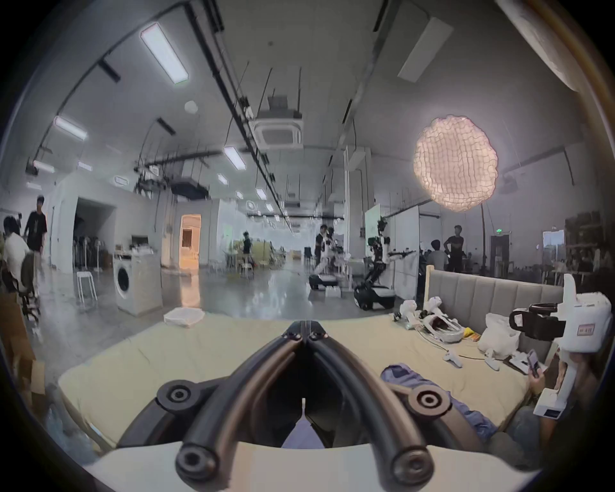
camera to the surface at (x=422, y=111) longer than camera to the surface at (x=150, y=250)? Answer yes or no. Yes.
Work out how far the surface at (x=373, y=229) is from the camera's viewpoint. Around 4.26 metres.
At what distance from the camera does the surface at (x=251, y=352) appear? Around 0.74 metres.
Tell me if the surface at (x=168, y=134) is farther away than the surface at (x=338, y=197). Answer yes or no. No.
Depth estimate for the surface at (x=289, y=144), please. Around 3.46 metres.
Distance between the surface at (x=289, y=144) and the surface at (x=422, y=111) please Around 4.17 metres.
how far between the surface at (x=168, y=134) and the surface at (x=150, y=250) Around 5.63 metres.
